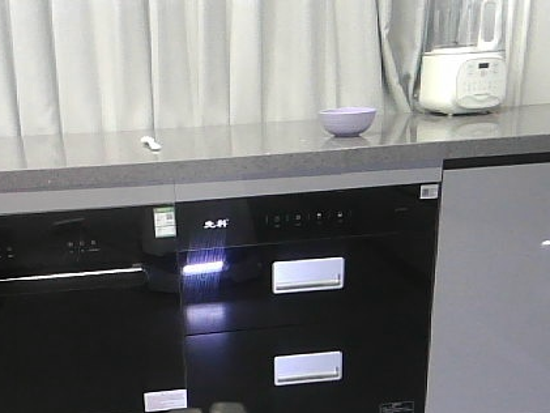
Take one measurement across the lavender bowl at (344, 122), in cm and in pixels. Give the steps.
Actual size ≈ 11.8 cm
Endpoints: (322, 122), (371, 122)
Apparent size = 371 − 322 = 49 px
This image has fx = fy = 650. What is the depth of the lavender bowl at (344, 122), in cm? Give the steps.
Distance = focal length × actual size ÷ apparent size = 650 × 11.8 ÷ 49 = 156.5 cm
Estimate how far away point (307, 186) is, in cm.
134.9
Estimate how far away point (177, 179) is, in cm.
131.8
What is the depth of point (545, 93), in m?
1.98
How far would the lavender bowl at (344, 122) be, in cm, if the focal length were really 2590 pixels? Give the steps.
Distance = focal length × actual size ÷ apparent size = 2590 × 11.8 ÷ 49 = 623.7 cm
